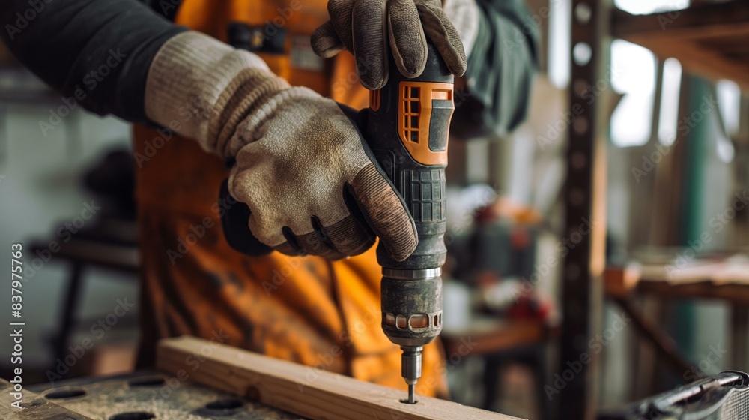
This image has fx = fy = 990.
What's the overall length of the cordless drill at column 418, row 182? 242 mm
